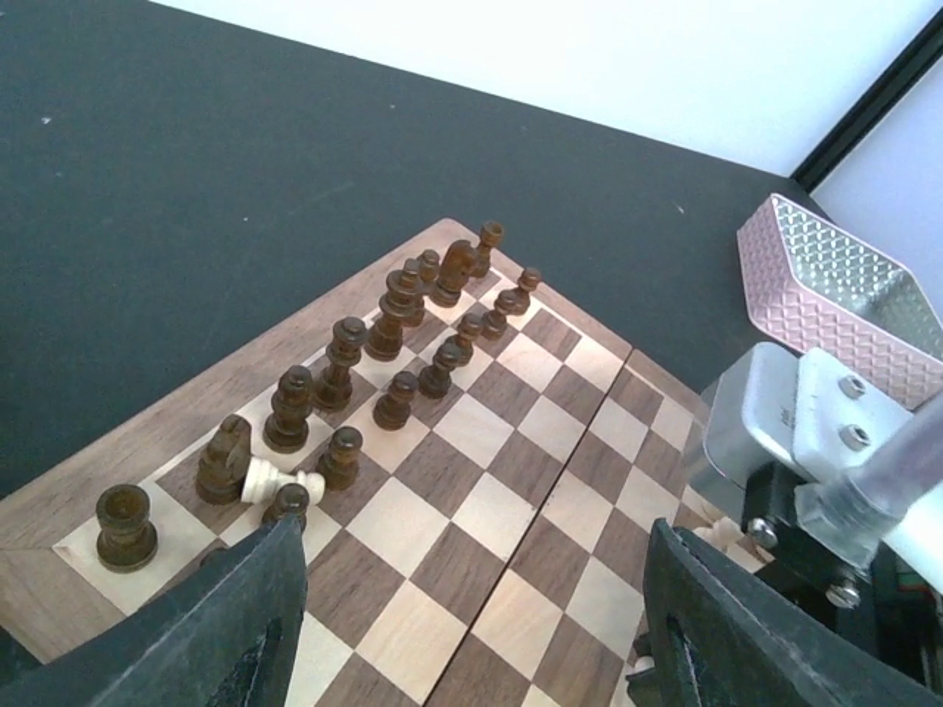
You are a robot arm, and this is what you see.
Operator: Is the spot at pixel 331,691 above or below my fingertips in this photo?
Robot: In the photo, the spot at pixel 331,691 is below the fingertips.
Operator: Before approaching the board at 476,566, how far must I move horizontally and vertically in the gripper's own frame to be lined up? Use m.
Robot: In the gripper's own frame, pointing the fingers straight at the board at 476,566 calls for a shift of 0.001 metres to the left and 0.098 metres down.
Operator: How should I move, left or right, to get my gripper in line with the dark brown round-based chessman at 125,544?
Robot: Left, no doubt.
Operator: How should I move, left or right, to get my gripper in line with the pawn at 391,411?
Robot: Left, no doubt.
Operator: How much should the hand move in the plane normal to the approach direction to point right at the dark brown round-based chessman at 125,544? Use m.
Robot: It's 0.105 metres to the left and 0.052 metres down in the gripper's frame.
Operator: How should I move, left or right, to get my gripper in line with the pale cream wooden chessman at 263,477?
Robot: Left, no doubt.
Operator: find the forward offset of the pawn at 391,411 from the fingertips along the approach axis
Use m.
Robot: 0.136 metres along the approach axis.
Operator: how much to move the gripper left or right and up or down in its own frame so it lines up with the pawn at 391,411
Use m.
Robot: To center the pawn at 391,411 on the tool axis, the gripper moves 0.037 metres to the left and 0.054 metres down.
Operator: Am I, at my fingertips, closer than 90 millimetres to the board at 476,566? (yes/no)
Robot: No.
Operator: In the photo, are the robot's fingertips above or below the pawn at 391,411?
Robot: In the photo, the robot's fingertips are below the pawn at 391,411.
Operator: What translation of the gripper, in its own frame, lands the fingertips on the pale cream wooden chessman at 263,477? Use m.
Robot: The TCP reaches the pale cream wooden chessman at 263,477 after a tool-frame translation of 0.075 metres to the left, 0.052 metres down and 0.088 metres forward.
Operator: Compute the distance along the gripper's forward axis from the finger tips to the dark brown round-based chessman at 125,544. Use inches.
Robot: Looks like 2.2 inches.
